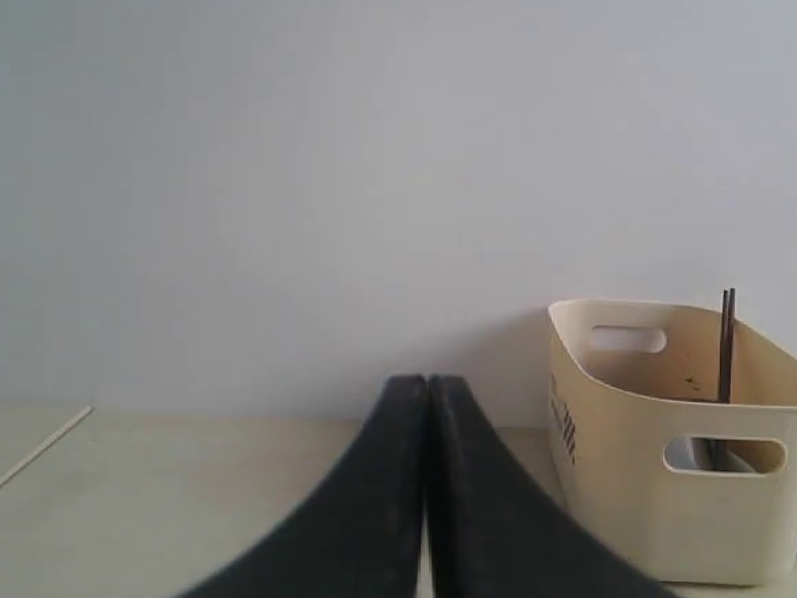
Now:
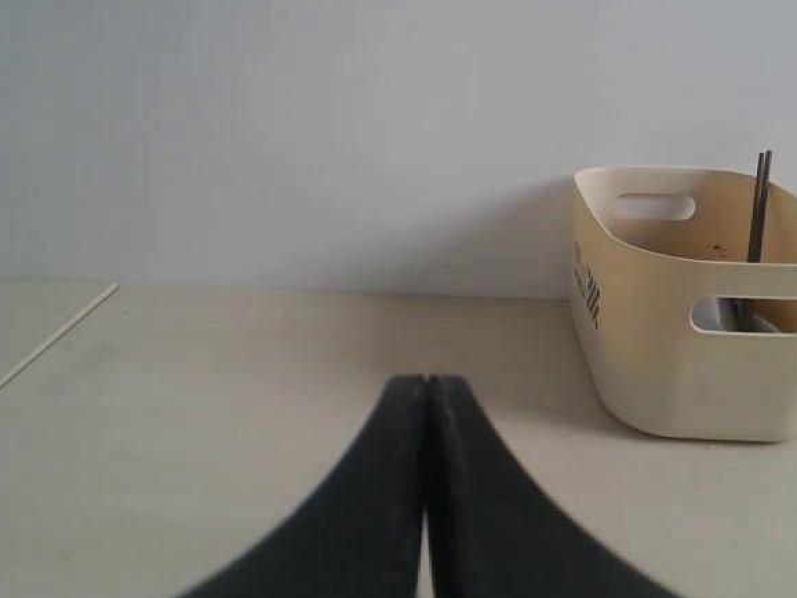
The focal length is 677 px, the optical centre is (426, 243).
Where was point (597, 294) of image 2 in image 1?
[573, 429]
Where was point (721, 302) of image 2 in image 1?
[694, 440]
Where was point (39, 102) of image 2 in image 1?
[34, 228]
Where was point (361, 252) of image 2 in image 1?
[341, 379]
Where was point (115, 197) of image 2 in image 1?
[99, 321]
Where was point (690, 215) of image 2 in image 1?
[661, 348]
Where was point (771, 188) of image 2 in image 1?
[736, 324]
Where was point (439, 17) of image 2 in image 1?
[422, 159]
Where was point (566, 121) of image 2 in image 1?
[540, 256]
